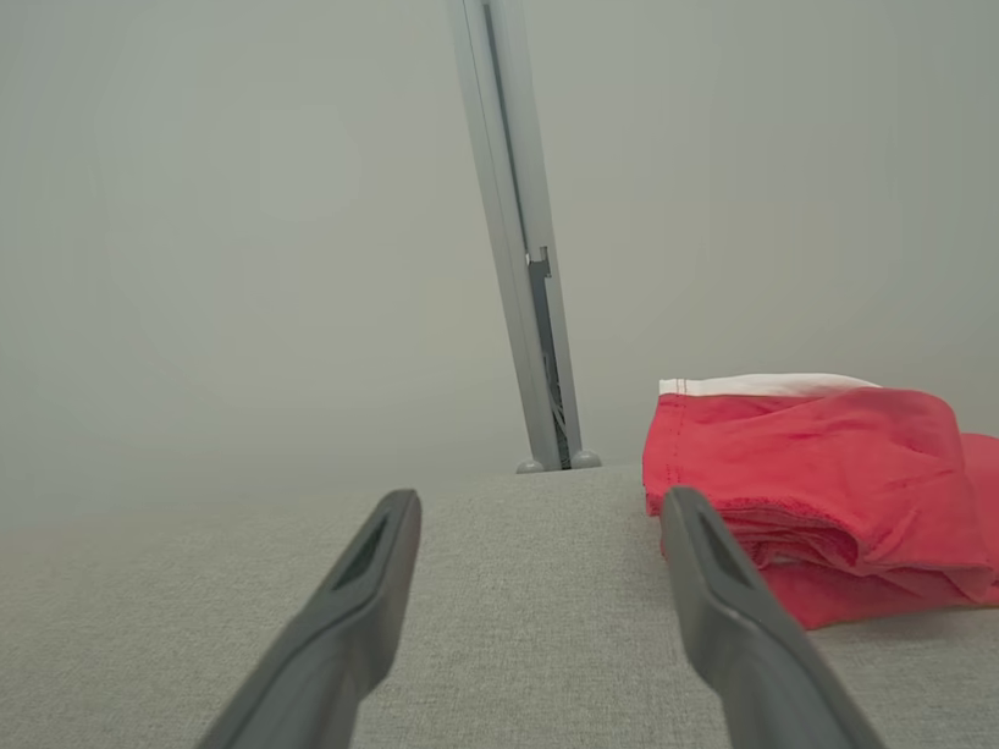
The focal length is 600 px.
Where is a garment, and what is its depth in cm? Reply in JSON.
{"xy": [900, 516], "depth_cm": 25.0}
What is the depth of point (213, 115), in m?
0.66
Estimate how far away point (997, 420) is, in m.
0.72
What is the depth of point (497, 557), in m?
0.36
